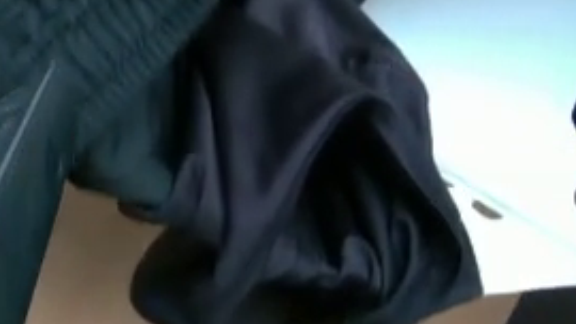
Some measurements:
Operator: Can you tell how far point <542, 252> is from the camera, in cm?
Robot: 38.7 cm
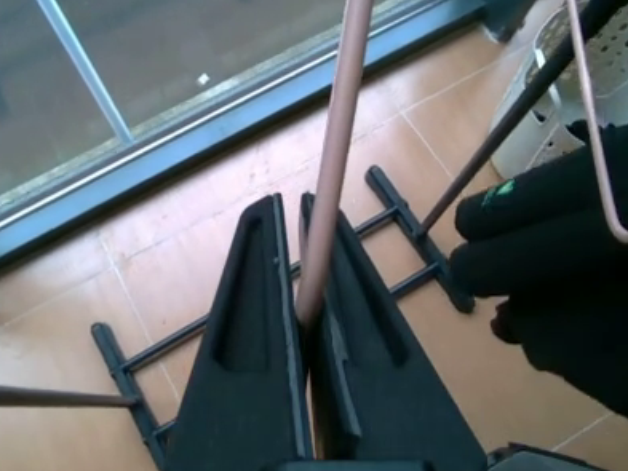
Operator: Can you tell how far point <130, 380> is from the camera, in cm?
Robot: 110.8 cm
